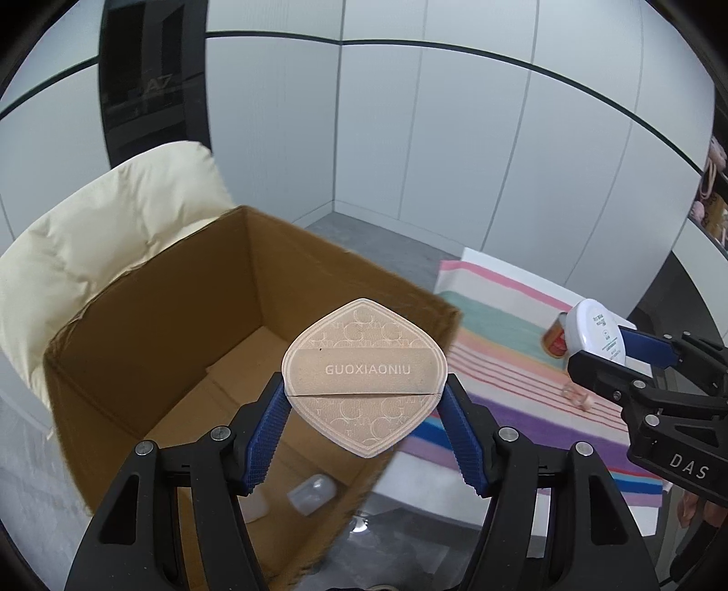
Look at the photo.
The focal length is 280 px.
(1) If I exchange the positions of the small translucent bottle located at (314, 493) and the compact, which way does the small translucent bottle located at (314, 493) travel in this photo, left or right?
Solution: Right
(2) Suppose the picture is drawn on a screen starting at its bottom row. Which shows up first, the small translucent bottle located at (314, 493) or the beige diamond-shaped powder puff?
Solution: The small translucent bottle
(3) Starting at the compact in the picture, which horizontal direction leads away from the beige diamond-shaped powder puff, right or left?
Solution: Right
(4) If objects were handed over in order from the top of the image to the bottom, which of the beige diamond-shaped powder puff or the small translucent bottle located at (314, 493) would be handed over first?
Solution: The beige diamond-shaped powder puff
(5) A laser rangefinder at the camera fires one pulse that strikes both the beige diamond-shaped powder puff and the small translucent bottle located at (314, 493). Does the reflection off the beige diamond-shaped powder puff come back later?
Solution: No
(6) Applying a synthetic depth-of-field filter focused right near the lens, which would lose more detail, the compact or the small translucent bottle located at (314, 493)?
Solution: The small translucent bottle
